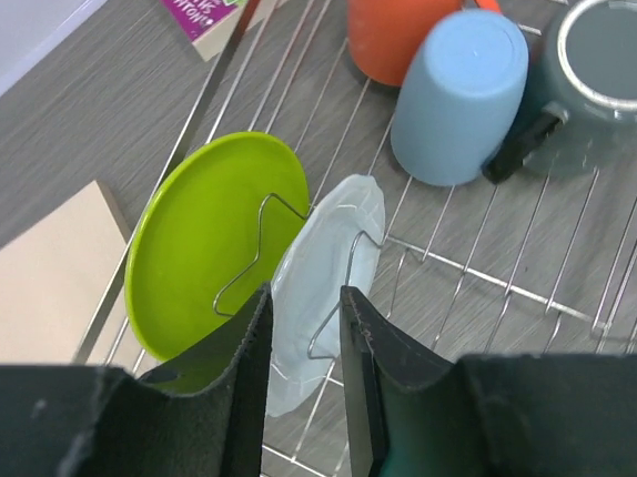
### For this photo, is the spot at (161, 166) or the spot at (232, 346) closer to the camera? Answer in a sentence.
When the spot at (161, 166) and the spot at (232, 346) are compared by distance to the camera, the closer is the spot at (232, 346).

### Not the pixel distance, the real one: how far is the spot at (307, 42) from the spot at (232, 346)? Answer in a sentence.
The direct distance between the spot at (307, 42) and the spot at (232, 346) works out to 34.7 centimetres.

### Find which of the spot at (443, 176) and the spot at (1, 266) lies farther from the camera. Answer in a sentence.
For the spot at (443, 176) versus the spot at (1, 266), the deeper object is the spot at (1, 266).

### Where along the depth axis is the spot at (307, 42), counting from the camera? Answer in a sentence.
The distance from the camera to the spot at (307, 42) is 37.7 centimetres.

### What is the depth value of the spot at (78, 26)? Answer in a sentence.
From the viewpoint of this photo, the spot at (78, 26) is 41.5 centimetres away.

### How much distance separates the camera from the spot at (87, 250)? Answer in a sentence.
From the viewpoint of this photo, the spot at (87, 250) is 36.8 centimetres away.

### How much distance lies between the spot at (1, 266) and the spot at (78, 26), point to point? Answer in a sentence.
The segment joining the spot at (1, 266) and the spot at (78, 26) has a length of 23.8 centimetres.

